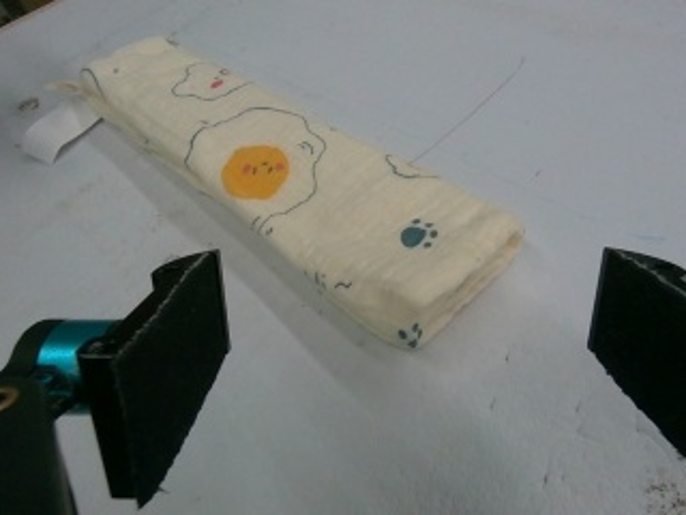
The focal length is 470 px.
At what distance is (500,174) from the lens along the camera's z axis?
0.23 metres

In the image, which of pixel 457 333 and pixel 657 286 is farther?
pixel 457 333

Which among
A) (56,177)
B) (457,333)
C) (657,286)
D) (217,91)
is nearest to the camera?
(657,286)

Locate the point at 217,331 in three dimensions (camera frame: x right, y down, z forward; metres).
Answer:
(-0.026, 0.016, 0.099)

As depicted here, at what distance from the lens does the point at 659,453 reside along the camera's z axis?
0.14 metres

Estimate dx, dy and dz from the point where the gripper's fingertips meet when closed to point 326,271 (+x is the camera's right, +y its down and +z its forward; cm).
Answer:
(-1.9, -0.1, 6.6)

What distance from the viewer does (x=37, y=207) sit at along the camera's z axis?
28.3 cm

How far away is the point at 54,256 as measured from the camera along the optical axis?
9.98 inches

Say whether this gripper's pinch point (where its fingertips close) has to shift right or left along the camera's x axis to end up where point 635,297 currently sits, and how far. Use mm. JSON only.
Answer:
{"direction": "right", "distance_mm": 42}

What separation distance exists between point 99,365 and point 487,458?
128mm

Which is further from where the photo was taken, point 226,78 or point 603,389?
point 226,78

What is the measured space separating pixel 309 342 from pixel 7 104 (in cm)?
34.9

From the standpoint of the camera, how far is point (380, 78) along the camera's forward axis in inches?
11.64

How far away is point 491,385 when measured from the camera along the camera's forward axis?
6.50 inches

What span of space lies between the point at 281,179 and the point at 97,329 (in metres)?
0.15

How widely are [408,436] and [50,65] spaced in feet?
1.42

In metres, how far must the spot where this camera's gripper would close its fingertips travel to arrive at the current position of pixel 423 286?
0.05

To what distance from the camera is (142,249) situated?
0.24 m

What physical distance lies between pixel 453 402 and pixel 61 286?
19.9cm

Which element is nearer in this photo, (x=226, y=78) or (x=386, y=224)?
(x=386, y=224)

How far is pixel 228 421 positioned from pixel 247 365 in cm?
2.3

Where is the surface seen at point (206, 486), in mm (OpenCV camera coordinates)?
(-47, 80, 163)

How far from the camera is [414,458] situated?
0.15 m

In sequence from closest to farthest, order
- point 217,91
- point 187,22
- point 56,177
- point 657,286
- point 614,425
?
point 657,286, point 614,425, point 217,91, point 56,177, point 187,22

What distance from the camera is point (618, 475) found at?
0.14m

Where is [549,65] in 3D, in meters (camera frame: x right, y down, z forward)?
(0.123, -0.114, 0.271)

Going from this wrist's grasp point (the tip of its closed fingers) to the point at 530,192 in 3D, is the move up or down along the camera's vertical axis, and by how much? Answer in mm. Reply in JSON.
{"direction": "up", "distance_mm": 37}
